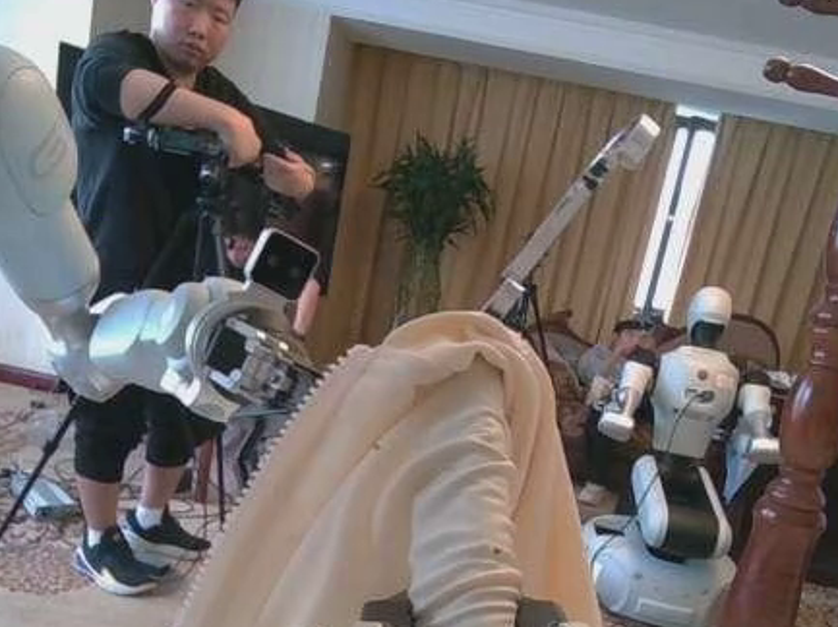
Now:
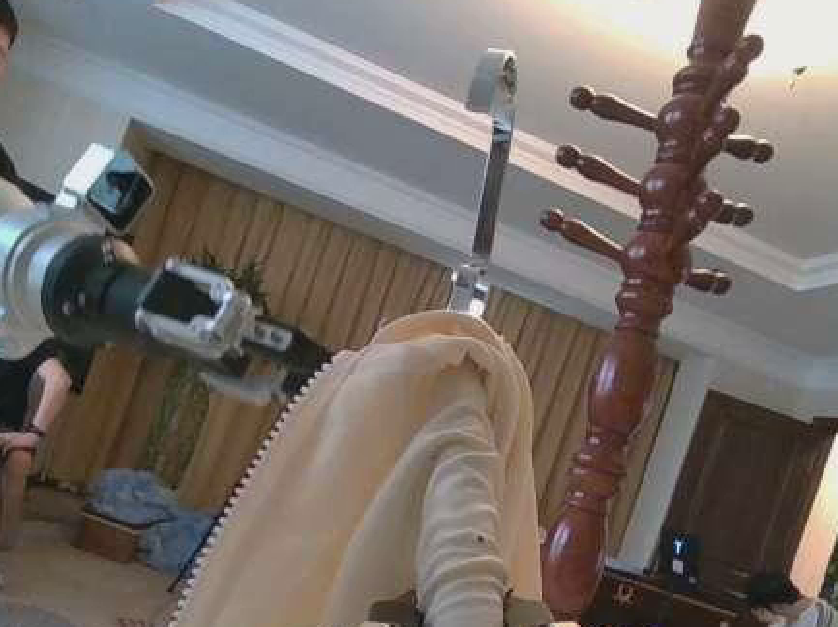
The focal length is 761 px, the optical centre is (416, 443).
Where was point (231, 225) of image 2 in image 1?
[439, 103]
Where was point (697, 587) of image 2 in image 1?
out of view
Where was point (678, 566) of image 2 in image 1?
out of view
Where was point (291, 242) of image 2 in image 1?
[500, 109]
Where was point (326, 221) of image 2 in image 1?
[533, 78]
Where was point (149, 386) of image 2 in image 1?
[384, 277]
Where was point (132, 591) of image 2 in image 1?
hidden
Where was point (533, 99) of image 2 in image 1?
out of view
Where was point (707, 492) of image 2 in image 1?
out of view
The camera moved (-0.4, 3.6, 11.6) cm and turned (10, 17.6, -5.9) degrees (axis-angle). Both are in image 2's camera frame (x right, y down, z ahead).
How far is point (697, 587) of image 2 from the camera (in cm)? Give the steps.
Match in image 1: out of view, so can't triangulate
Depth by eye ≈ 353.0 cm
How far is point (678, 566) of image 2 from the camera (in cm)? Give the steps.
Match in image 1: out of view, so can't triangulate
Depth by eye ≈ 353.1 cm
